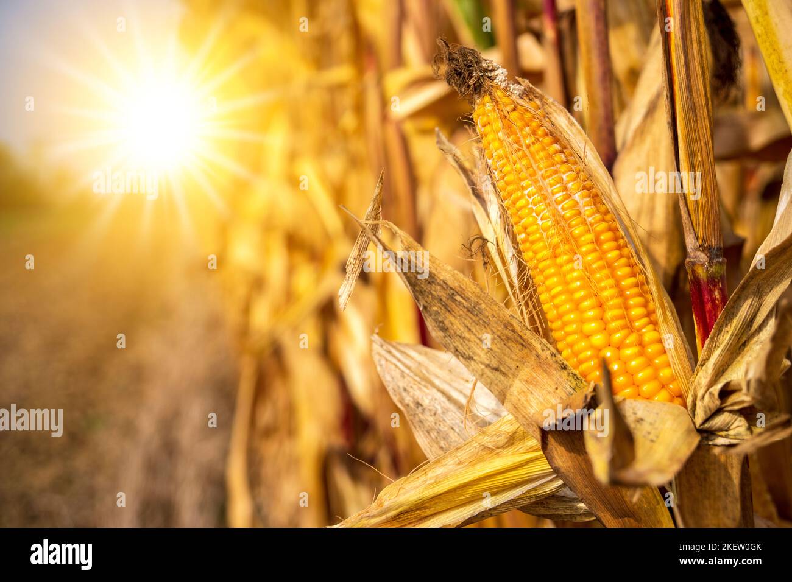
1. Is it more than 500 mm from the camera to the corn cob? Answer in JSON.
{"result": false}
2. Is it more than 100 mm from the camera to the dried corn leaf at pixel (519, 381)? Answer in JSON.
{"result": true}
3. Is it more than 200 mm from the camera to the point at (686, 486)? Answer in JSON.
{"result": true}
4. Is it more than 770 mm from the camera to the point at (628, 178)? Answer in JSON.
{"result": false}
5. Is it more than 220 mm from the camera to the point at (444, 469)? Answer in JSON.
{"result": true}
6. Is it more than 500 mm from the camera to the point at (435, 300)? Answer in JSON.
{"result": false}
